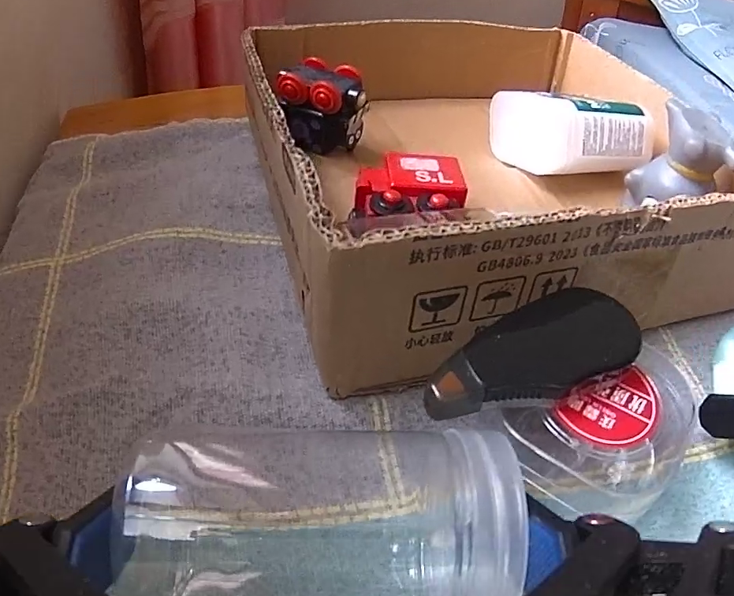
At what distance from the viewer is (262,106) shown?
26.6 cm

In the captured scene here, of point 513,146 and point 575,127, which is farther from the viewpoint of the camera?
point 513,146

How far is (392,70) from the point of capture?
402 mm

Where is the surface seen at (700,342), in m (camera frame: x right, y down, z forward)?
(0.174, 0.020, 0.271)

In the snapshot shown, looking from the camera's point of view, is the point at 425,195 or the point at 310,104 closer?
the point at 425,195

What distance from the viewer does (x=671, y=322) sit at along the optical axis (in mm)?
278

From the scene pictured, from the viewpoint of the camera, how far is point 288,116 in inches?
12.78

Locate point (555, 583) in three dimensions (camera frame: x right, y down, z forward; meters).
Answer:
(0.028, 0.040, 0.074)

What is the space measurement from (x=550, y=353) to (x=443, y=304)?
0.042 meters

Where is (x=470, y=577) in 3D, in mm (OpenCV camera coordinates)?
(22, 57, 110)

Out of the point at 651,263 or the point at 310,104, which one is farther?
the point at 310,104

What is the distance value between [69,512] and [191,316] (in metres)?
0.103

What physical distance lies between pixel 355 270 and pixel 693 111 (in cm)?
21.9

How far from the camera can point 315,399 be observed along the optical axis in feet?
0.745

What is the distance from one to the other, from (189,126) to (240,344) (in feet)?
0.684

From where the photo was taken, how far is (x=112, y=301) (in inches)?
10.13

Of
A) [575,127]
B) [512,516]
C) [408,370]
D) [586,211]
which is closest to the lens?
[512,516]

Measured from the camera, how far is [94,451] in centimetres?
20.2

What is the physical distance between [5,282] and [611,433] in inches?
11.30

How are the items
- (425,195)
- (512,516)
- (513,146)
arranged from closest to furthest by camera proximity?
(512,516) → (425,195) → (513,146)

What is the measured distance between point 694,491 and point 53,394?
10.65 inches

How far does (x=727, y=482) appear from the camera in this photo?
0.211 meters

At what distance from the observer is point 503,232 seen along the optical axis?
0.190 meters
